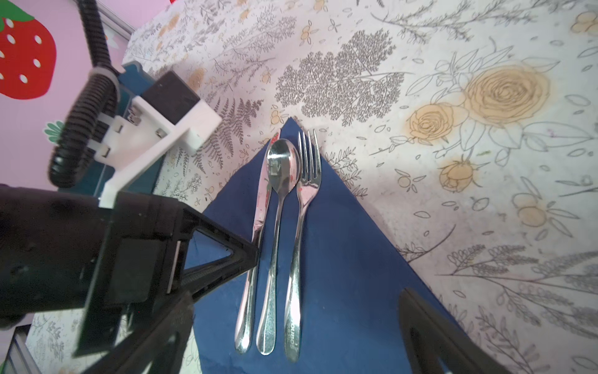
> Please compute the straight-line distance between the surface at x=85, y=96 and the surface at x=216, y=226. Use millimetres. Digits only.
100
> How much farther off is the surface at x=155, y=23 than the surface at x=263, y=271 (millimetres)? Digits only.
317
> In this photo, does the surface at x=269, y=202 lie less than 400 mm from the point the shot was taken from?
Yes.
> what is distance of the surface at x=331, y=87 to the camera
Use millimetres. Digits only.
198
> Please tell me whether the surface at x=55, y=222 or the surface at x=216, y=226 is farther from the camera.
surface at x=216, y=226
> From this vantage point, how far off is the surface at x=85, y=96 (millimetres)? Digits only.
114
